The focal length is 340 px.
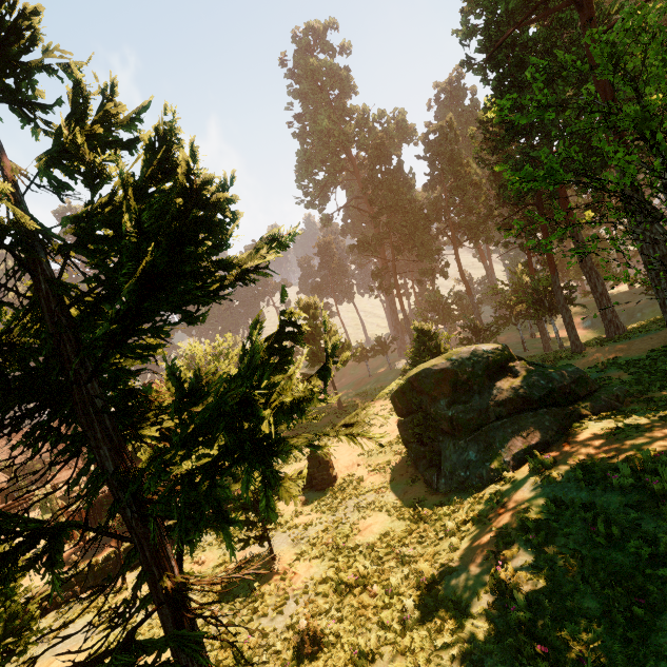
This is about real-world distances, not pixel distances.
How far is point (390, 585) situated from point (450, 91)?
223 ft

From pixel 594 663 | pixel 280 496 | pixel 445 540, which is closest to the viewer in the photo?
pixel 280 496

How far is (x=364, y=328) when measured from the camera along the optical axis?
78.9 metres

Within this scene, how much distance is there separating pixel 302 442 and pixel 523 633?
252 inches

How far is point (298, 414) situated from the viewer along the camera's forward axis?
3.54 meters

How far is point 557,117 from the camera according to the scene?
932 inches

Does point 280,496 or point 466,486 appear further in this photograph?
point 466,486

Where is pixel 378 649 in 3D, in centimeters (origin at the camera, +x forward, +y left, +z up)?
(761, -102, -712)

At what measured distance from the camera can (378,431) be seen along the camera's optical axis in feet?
79.2

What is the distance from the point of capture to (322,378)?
3.68 meters

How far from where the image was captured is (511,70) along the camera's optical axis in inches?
939

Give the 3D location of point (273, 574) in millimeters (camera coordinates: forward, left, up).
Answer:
(11829, 2103, -8453)

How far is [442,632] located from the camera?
739 centimetres

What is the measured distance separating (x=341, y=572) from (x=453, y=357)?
27.7 ft

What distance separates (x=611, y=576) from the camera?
651cm

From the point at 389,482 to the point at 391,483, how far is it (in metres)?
0.26

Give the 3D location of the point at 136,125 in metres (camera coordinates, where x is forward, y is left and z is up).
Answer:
(5.78, 3.38, 3.56)

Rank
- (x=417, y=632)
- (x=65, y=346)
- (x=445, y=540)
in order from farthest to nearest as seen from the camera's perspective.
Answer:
(x=445, y=540) → (x=417, y=632) → (x=65, y=346)

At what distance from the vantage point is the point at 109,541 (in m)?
18.6

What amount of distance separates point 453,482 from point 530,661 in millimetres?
6758

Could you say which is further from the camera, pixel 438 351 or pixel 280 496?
pixel 438 351

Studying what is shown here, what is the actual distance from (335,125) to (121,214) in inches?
2045

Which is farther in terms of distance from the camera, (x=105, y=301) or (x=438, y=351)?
(x=438, y=351)
